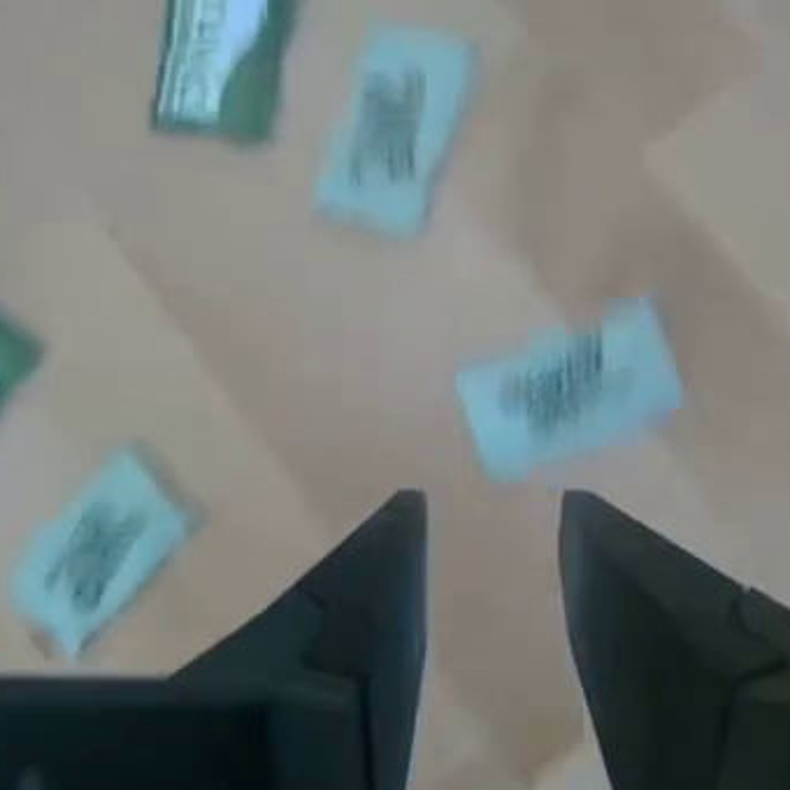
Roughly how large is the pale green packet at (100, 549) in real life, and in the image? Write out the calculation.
True span ~ 5.7 cm
Edge pixels: (30, 620), (161, 488)
Apparent span = sqrt((161 - 30)**2 + (620 - 488)**2) = 186 px
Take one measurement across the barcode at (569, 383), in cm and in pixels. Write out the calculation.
True span ~ 2.7 cm
Edge pixels: (522, 412), (603, 363)
Apparent span = sqrt((603 - 522)**2 + (412 - 363)**2) = 95 px
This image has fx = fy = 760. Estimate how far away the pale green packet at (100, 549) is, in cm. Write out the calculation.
Distance from the camera = focal length * true span / apparent span = 760 * 5.7 / 186 = 23.3 cm
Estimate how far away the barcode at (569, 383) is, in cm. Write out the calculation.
Distance from the camera = focal length * true span / apparent span = 760 * 2.7 / 95 = 21.6 cm
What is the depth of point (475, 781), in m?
0.212
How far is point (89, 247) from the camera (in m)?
0.236
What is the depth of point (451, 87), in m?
0.228
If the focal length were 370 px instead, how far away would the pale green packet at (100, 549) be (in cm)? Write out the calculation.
Distance from the camera = focal length * true span / apparent span = 370 * 5.7 / 186 = 11.3 cm
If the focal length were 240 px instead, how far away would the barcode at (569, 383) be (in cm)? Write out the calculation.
Distance from the camera = focal length * true span / apparent span = 240 * 2.7 / 95 = 6.8 cm
